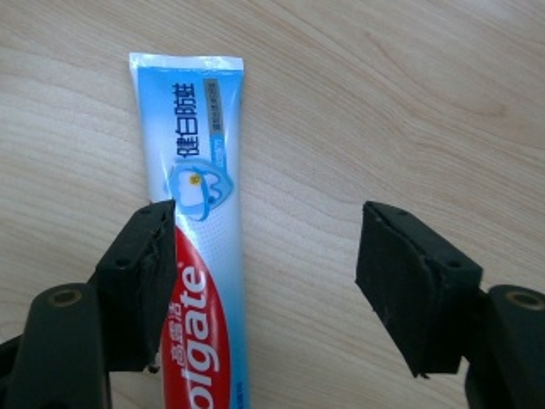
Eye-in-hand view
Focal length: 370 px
| farther from camera (the spot at <292, 302> vs the spot at <419, 34>) | the spot at <419, 34> |
| depth at the table at <4, 126> | 169 mm |
| the spot at <261, 208> distance to camera | 198 mm |
| point-to-point distance the spot at <305, 229>–the table at <4, 126> | 162 mm |
